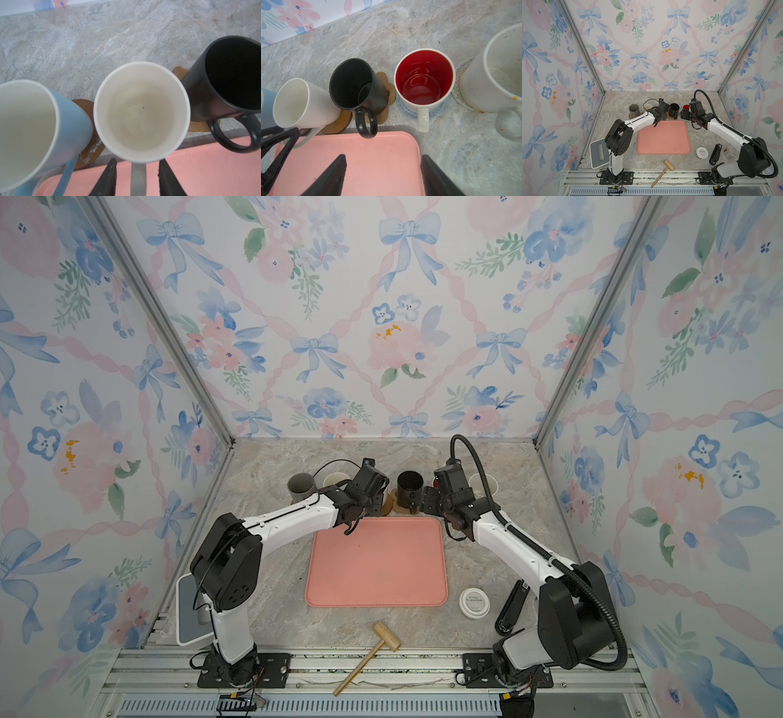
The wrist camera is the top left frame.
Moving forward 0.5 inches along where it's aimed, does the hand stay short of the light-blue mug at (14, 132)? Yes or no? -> yes
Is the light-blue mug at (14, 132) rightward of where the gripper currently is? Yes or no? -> no
